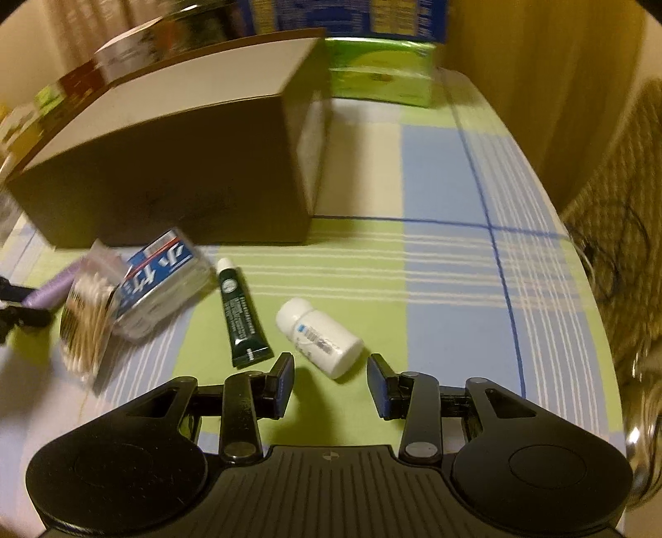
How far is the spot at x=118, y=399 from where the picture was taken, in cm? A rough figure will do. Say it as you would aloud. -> seventeen centimetres
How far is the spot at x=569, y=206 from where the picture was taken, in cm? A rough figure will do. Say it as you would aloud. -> sixty-two centimetres
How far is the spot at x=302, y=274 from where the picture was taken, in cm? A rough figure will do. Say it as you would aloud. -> twenty-two centimetres
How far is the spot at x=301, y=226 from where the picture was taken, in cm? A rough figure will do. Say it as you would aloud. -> twenty-two centimetres
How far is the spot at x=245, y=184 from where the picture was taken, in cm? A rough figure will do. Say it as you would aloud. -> nineteen centimetres
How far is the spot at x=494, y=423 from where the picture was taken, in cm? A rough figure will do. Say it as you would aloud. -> six centimetres
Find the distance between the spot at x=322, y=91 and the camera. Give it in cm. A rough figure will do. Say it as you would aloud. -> twenty-six centimetres
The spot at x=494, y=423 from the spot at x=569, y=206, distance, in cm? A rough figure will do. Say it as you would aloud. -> eighty-five centimetres
